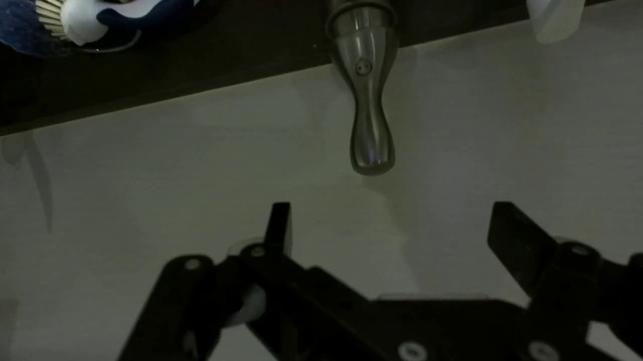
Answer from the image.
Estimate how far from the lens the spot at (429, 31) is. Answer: Roughly 340 millimeters.
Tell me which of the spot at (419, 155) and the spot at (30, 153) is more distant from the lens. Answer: The spot at (30, 153).
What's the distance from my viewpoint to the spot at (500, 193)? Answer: Roughly 324 millimeters.
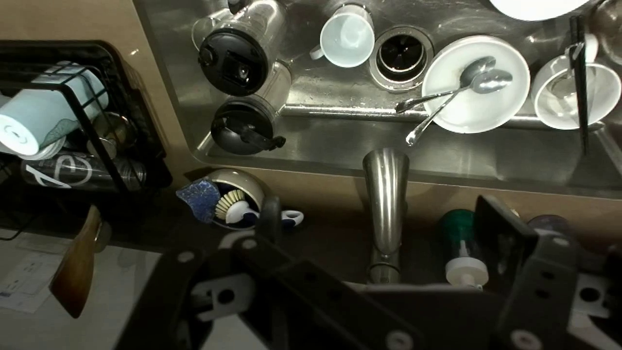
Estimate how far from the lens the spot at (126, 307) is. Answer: Roughly 620 millimeters.
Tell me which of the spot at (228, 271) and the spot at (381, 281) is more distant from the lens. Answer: The spot at (381, 281).
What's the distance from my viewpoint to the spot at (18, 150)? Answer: Roughly 475 millimeters.
